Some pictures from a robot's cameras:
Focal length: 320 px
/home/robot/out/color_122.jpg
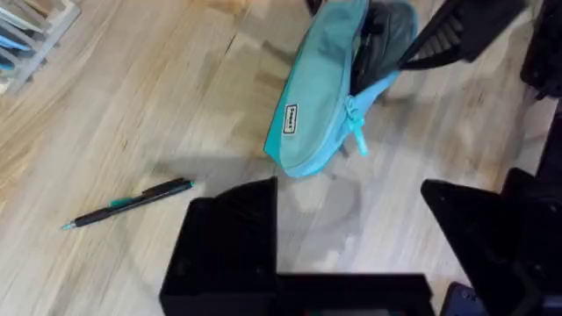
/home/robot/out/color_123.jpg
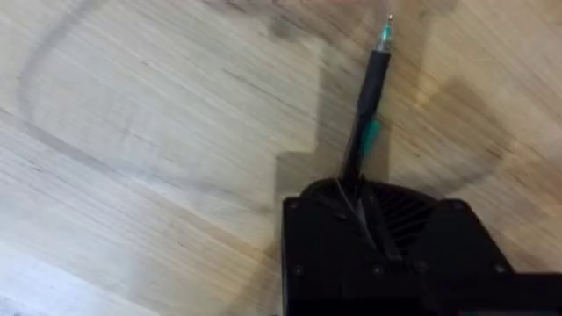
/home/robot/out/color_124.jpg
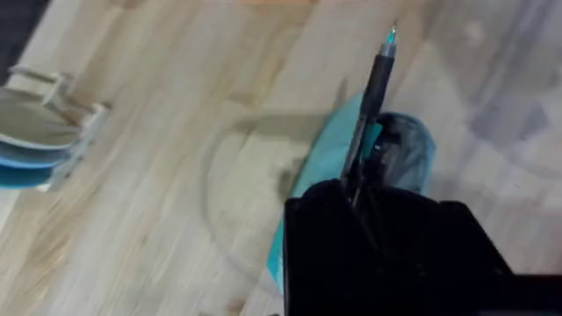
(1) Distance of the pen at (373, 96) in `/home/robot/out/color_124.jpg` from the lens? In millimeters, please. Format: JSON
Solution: {"value_mm": 185}
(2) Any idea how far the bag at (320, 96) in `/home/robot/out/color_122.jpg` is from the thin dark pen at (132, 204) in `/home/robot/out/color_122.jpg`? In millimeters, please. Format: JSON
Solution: {"value_mm": 237}
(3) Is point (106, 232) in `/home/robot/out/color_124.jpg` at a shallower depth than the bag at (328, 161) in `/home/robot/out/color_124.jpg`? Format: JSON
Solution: {"value": false}
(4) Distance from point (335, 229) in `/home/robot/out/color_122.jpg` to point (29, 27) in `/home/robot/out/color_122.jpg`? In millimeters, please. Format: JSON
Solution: {"value_mm": 397}
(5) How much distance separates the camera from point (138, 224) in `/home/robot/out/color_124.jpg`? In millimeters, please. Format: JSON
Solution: {"value_mm": 396}
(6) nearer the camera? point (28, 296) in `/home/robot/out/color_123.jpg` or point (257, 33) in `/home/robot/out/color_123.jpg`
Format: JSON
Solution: {"value": "point (257, 33) in `/home/robot/out/color_123.jpg`"}
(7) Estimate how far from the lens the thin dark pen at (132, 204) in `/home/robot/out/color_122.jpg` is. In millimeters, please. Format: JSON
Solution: {"value_mm": 356}
